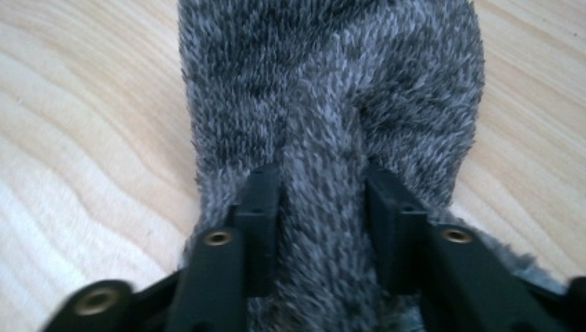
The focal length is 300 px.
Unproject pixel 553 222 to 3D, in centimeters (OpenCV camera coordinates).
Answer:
(11.1, 2.4, 12.7)

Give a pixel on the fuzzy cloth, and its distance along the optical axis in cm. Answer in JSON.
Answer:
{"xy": [332, 104], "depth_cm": 9.5}

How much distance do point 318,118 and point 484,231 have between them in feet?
0.29

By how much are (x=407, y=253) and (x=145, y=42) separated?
0.518ft

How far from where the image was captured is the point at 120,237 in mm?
115

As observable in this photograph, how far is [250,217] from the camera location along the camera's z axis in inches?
2.74

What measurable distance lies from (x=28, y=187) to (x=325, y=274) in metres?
0.12

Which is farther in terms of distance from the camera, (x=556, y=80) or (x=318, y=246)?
(x=556, y=80)

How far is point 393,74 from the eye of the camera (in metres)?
0.10

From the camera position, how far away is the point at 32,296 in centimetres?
10.5

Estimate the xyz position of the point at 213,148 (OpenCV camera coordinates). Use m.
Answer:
(-0.027, -0.006, 0.103)

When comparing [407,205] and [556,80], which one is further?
[556,80]

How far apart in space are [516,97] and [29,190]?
0.747 ft

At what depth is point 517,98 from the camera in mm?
153

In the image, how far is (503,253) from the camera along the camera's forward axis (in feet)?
0.31

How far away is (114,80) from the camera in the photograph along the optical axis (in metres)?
0.14

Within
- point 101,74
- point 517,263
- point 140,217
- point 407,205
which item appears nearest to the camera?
point 407,205

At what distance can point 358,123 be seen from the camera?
96 mm
